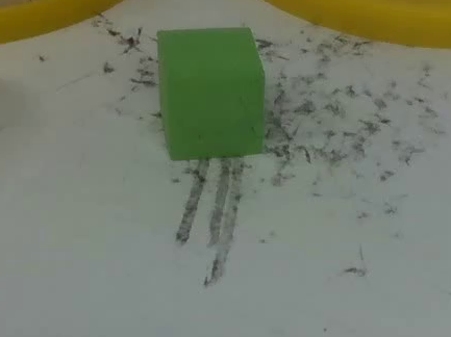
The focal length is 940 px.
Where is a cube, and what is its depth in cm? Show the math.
Pixel: (211, 76)
Opposite edges: (209, 29), (214, 156)
Size in the image = sqrt((214 - 209)**2 + (156 - 29)**2) = 127 px
Real size ~ 4.5 cm
Distance = focal length * real size / size in the image = 940 * 4.5 / 127 = 33.3 cm
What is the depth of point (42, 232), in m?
0.313
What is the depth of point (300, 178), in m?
0.340
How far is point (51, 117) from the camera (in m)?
0.360
